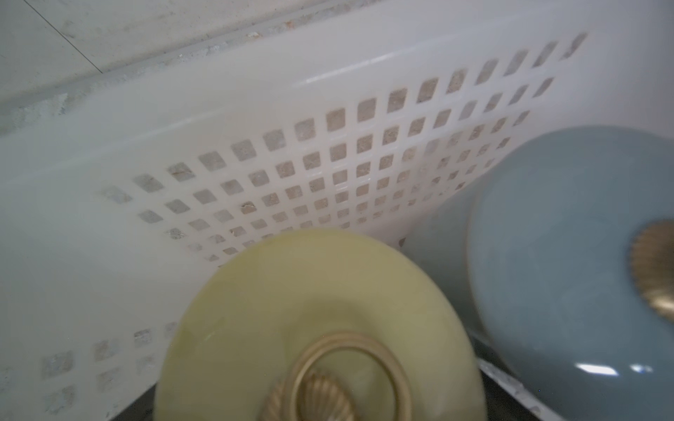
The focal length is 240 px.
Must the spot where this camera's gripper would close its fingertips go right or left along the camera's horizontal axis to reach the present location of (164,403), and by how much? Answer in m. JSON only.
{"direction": "left", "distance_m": 0.037}

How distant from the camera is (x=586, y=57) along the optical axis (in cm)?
8.9

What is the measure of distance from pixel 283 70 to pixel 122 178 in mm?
57

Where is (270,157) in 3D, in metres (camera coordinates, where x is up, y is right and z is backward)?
(0.021, -0.021, -0.085)

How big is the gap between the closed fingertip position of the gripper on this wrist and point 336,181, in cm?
6.7

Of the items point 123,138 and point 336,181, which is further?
point 336,181

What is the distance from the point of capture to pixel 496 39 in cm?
7.5

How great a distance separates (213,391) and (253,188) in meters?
0.062

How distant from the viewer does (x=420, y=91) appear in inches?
3.24

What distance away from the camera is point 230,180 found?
8.7 cm

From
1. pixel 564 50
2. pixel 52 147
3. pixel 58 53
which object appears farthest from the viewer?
pixel 58 53

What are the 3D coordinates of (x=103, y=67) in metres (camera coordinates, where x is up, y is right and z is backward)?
(0.119, -0.188, -0.197)

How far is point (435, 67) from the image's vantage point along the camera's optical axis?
7.7cm

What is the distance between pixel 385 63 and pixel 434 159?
0.056 metres

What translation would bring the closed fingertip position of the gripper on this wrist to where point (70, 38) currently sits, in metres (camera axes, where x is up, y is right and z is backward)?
(0.179, -0.195, -0.083)

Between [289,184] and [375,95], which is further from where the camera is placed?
[289,184]

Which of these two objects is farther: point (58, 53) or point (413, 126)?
point (58, 53)

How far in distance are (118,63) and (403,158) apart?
0.248 meters

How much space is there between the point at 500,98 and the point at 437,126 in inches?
1.02

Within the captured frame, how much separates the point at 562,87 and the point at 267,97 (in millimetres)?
119

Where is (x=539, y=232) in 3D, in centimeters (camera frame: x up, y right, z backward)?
(-0.3, 5.6, -6.3)

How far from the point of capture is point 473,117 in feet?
0.322

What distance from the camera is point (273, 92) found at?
0.229 ft

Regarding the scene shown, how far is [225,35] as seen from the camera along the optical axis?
20.3cm

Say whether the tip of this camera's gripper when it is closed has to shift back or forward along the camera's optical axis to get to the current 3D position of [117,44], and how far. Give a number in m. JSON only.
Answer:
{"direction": "forward", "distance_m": 0.094}

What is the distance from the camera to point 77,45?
18.2cm

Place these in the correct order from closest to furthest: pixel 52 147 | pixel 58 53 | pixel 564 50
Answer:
pixel 52 147, pixel 564 50, pixel 58 53
